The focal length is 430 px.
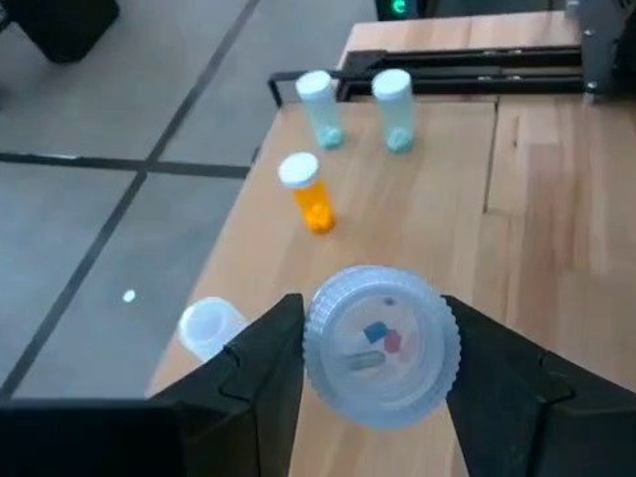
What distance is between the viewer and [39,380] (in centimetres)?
156.9

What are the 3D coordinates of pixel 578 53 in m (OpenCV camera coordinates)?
(0.335, -0.237, 0.532)

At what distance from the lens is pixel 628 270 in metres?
0.387

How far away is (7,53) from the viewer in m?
3.327

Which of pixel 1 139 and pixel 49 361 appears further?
pixel 1 139

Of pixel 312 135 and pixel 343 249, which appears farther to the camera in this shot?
pixel 312 135

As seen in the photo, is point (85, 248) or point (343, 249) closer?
point (343, 249)

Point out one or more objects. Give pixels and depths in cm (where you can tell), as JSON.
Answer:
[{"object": "white bottle", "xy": [212, 326], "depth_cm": 23.4}, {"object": "orange bottle", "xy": [306, 191], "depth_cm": 28.7}, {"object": "clear bottle", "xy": [378, 347]}]

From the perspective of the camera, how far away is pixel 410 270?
28.7cm

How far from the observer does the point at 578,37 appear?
1.848ft

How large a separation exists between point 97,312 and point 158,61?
169.5 cm

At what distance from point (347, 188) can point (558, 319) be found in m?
0.231

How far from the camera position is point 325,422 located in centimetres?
24.8

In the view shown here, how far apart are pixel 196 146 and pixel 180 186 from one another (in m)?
0.252

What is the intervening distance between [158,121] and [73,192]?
21.86 inches

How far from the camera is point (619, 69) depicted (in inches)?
19.36

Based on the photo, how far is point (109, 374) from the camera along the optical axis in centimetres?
150.5

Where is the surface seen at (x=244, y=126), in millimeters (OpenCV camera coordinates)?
(-352, -540, 2094)
